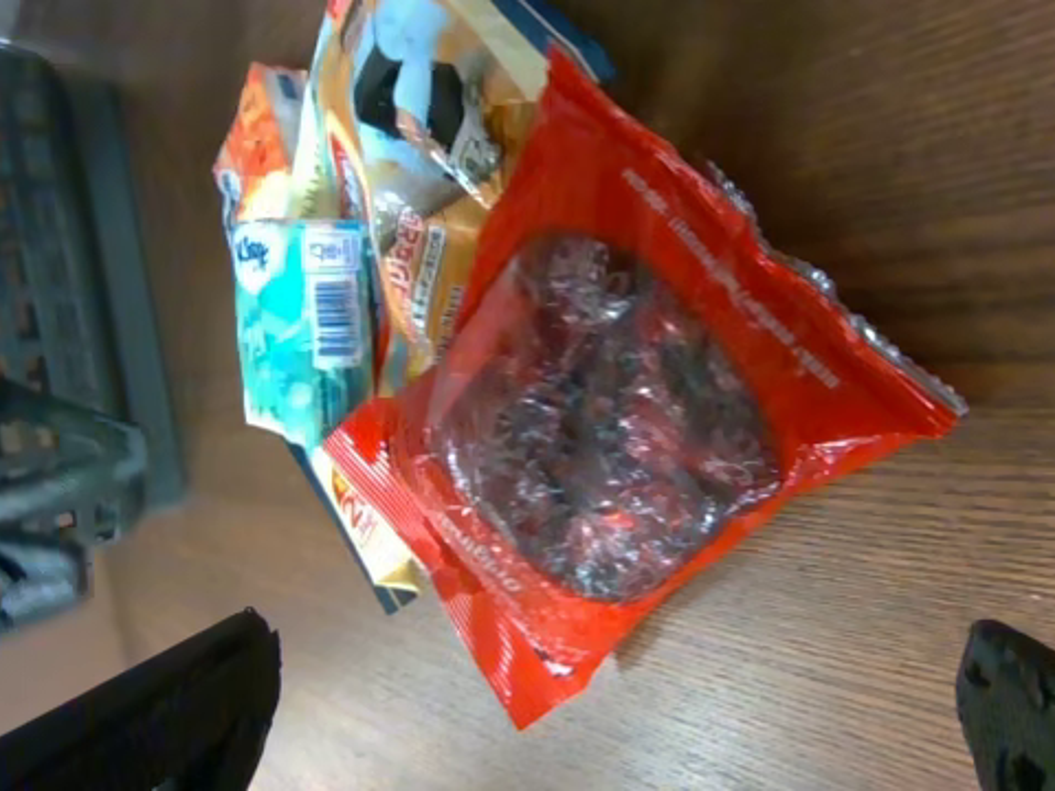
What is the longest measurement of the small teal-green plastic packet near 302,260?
0.074 m

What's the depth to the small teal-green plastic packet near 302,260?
0.226 m

